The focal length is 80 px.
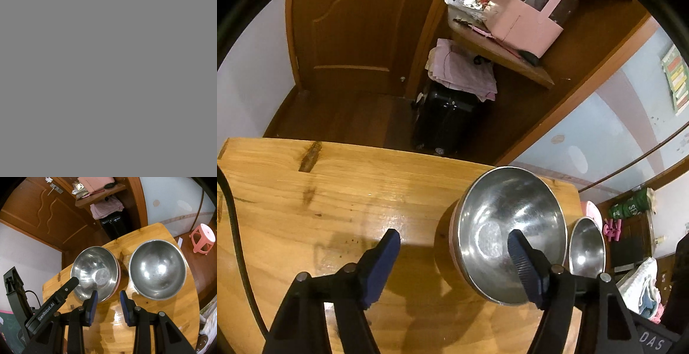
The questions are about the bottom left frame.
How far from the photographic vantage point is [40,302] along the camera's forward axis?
2.310 feet

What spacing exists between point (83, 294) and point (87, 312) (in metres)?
0.112

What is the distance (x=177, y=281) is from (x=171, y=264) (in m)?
0.034

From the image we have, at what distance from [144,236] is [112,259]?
12.7 cm

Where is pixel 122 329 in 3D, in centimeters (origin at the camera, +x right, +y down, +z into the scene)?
(3.5, 14.9, 17.3)

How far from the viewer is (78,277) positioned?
192mm

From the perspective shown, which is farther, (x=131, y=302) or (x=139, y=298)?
(x=139, y=298)

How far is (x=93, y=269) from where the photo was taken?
194 mm

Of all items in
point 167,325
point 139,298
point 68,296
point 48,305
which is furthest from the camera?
point 68,296

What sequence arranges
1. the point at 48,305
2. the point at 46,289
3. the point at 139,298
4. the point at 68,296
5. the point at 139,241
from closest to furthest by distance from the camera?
the point at 48,305 < the point at 139,298 < the point at 139,241 < the point at 68,296 < the point at 46,289

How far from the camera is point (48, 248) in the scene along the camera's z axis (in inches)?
42.32

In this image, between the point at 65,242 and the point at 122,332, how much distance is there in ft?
4.701

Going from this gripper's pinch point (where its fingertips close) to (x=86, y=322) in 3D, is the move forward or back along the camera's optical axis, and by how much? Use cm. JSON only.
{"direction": "back", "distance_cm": 6.8}

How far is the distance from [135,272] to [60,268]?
1388mm

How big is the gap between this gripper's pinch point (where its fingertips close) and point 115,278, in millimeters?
32

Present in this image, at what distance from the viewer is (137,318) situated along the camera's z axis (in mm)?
67

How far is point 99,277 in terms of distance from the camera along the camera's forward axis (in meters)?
0.193

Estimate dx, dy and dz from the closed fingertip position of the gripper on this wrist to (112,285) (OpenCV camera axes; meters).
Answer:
(0.007, -0.008, 0.026)

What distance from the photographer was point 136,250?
145mm

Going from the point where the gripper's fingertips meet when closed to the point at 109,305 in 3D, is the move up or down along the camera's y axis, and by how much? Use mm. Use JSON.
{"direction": "down", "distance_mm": 53}

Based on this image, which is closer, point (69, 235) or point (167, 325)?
point (167, 325)

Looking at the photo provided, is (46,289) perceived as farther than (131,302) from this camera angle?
Yes

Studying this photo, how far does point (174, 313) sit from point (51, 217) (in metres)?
1.302

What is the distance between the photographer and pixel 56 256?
1206 millimetres

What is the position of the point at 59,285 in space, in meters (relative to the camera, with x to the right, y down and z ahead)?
(-0.215, 0.061, 0.309)

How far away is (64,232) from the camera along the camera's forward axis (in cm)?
100.4

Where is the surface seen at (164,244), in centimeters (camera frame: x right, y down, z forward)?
(10.5, -5.0, 12.6)
